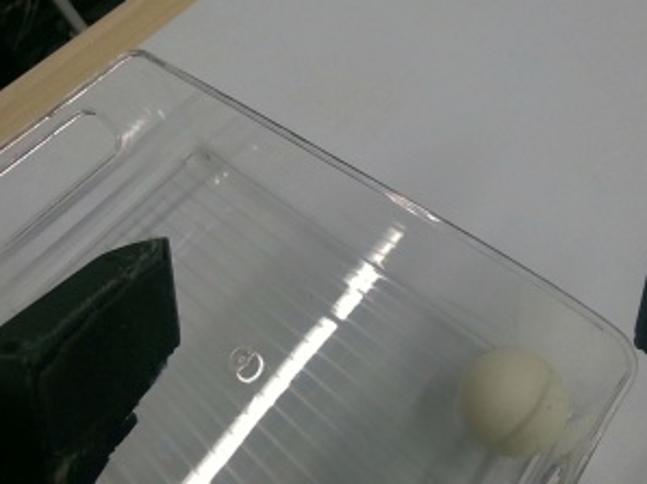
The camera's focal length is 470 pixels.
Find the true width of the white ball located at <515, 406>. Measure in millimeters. 41 millimeters
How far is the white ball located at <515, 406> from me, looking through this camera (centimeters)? 16.8 centimeters
